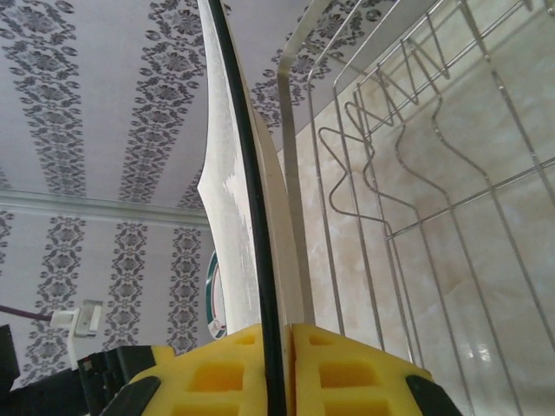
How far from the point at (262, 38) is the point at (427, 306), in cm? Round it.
31 cm
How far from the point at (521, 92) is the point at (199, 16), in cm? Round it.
29 cm
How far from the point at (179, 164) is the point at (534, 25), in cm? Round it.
53 cm
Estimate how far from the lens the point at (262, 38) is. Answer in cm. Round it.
36 cm
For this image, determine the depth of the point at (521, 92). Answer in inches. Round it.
9 in
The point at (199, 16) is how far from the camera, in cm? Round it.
33 cm
